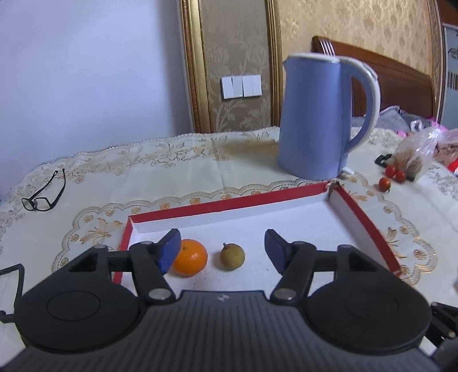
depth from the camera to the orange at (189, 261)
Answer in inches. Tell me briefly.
8.7 in.
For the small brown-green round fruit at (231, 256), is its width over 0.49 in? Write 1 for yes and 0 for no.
1
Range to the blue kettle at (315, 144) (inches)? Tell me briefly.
Depth: 14.0 in.
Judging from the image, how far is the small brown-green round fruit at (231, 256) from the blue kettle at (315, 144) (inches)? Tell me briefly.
approx 10.0 in
